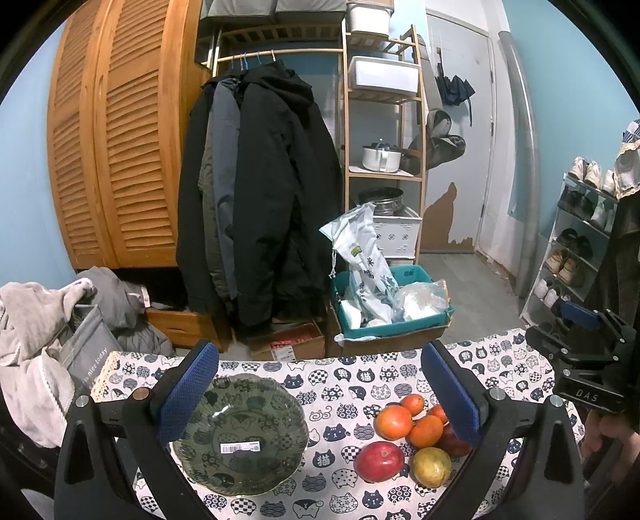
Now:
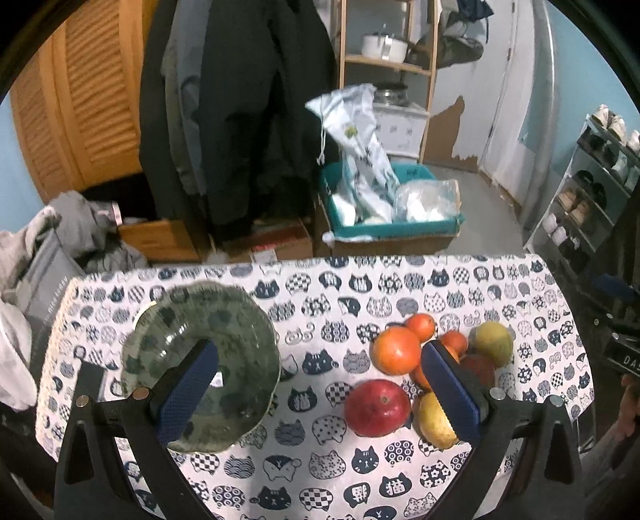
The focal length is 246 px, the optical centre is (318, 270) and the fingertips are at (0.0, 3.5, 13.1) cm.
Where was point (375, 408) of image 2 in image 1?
[378, 460]
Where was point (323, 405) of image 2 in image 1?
[339, 461]
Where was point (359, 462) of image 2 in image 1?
[368, 500]
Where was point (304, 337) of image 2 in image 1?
[324, 416]
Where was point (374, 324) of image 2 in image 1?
[377, 405]
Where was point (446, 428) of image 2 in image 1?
[433, 471]
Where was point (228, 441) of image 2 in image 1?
[263, 490]
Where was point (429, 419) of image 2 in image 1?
[420, 467]
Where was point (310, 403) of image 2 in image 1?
[329, 461]
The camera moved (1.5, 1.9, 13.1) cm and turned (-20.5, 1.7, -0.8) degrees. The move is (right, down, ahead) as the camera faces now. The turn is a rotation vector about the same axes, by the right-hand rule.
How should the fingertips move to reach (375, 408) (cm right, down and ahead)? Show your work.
Same point in image 1: (378, 460)
Lens distortion: too large to triangulate
Estimated depth ≈ 22.3 cm
Right of the camera ≈ 6.1 cm
Down from the camera ≈ 14.5 cm
Offset = (right, down, depth) − fingertips = (6.1, 14.5, 22.3) − (0.0, 3.5, 13.1) = (6.1, 11.0, 9.2) cm
Between the fingers? no
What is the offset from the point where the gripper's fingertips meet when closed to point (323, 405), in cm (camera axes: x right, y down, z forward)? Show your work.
Same point in image 1: (339, 461)
Lens distortion: too large to triangulate
Estimated depth ≈ 26.4 cm
Right of the camera ≈ 0.6 cm
Down from the camera ≈ 16.3 cm
Offset = (right, down, depth) − fingertips = (0.6, 16.3, 26.4) − (0.0, 3.5, 13.1) = (0.6, 12.8, 13.3) cm
Between the fingers? no
